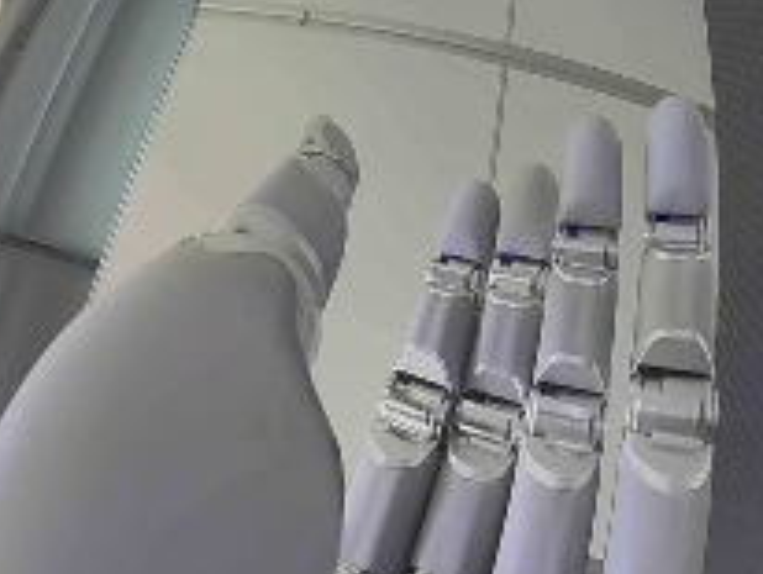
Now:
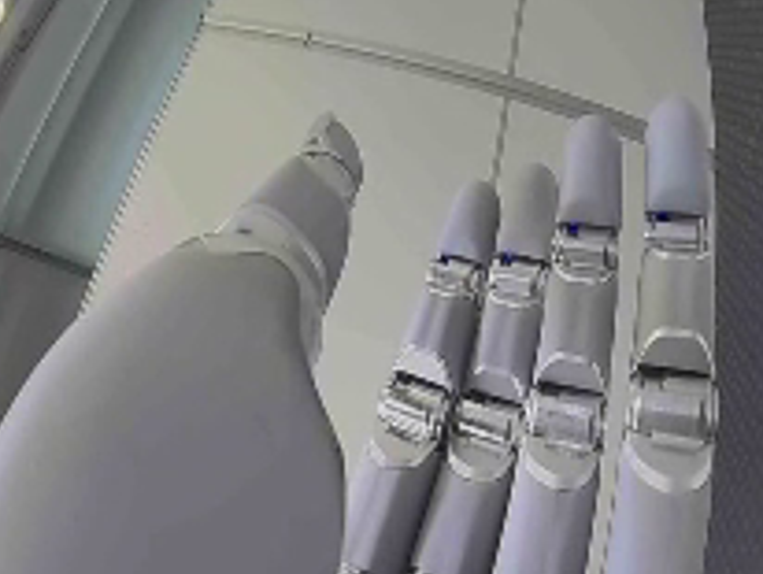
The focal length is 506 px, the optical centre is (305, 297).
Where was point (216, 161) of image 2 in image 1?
[218, 143]
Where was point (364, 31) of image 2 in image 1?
[361, 6]
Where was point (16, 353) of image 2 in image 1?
[24, 348]
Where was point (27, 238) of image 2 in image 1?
[30, 234]
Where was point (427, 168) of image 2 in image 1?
[428, 138]
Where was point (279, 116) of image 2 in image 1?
[279, 95]
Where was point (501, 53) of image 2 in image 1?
[498, 21]
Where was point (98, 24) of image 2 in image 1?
[92, 16]
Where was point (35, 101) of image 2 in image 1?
[33, 97]
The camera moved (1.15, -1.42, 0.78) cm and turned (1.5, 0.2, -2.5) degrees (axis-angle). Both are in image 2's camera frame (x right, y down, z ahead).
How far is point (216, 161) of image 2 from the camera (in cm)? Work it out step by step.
In image 1: (218, 143)
Lens distortion: too large to triangulate
Estimated depth: about 122.1 cm
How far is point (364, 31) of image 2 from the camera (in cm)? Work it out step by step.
In image 1: (361, 6)
Lens distortion: too large to triangulate
Estimated depth: about 119.7 cm
